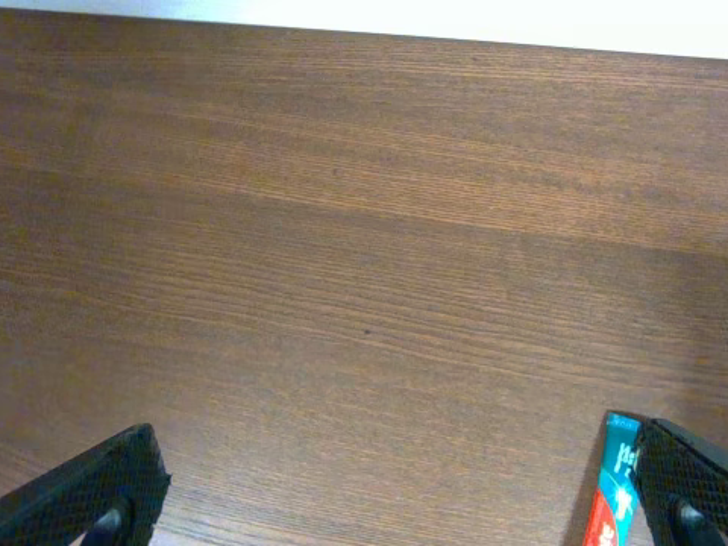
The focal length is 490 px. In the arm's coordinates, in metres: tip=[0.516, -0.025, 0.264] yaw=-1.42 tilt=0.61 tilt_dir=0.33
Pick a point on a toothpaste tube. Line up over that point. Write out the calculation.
Toothpaste tube: pixel (618, 499)
Where the gripper would land: (446, 373)
Gap right in the picture ≈ 0.113 m
Gap up in the picture ≈ -0.080 m
Picture right, in the arm's axes = (cos(yaw), sin(yaw)) = (cos(-1.42), sin(-1.42)) = (0.150, -0.989)
Picture up, in the arm's axes = (-sin(yaw), cos(yaw)) = (0.989, 0.150)
Move = gap right × picture right + gap up × picture up = 0.113 × (0.150, -0.989) + (-0.080) × (0.989, 0.150) = (-0.062, -0.124) m
Goal = tip + move = (0.516, -0.025) + (-0.062, -0.124) = (0.454, -0.149) m
Length of the move = √((-0.062)² + (-0.124)²) = 0.139 m
Lined up before the move (within 0.02 m)? 0.139 ≥ 0.02, so no
